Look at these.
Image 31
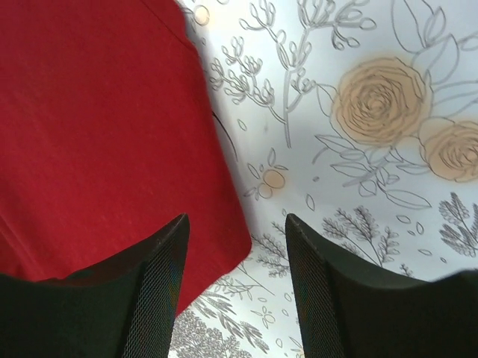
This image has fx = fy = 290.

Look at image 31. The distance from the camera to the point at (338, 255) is 9 cm.
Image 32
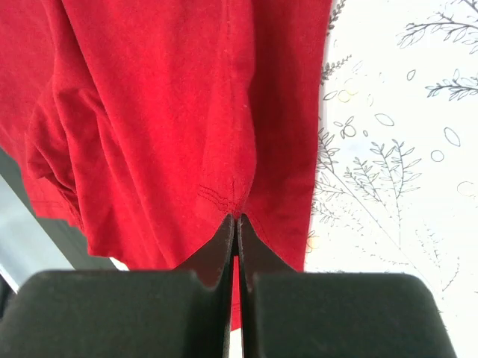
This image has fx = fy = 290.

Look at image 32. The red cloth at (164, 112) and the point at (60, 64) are 8 cm apart.
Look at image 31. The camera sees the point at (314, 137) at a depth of 15 cm.
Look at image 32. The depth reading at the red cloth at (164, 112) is 23 cm.
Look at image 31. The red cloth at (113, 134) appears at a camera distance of 20 cm.
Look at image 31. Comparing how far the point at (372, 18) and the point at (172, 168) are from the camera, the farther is the point at (172, 168).
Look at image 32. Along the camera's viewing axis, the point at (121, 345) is 3 cm out.
